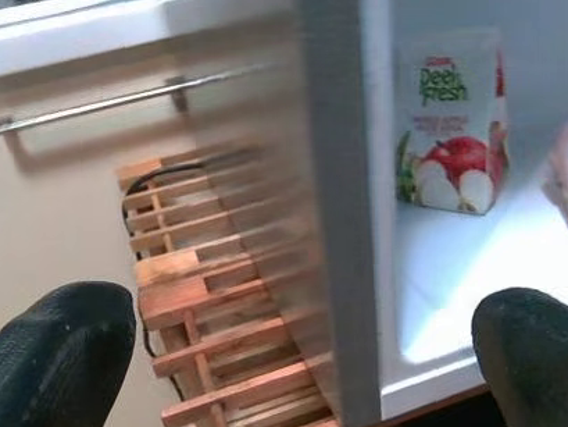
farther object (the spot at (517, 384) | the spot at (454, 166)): The spot at (454, 166)
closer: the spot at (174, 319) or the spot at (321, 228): The spot at (321, 228)
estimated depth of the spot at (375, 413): 11.3 inches
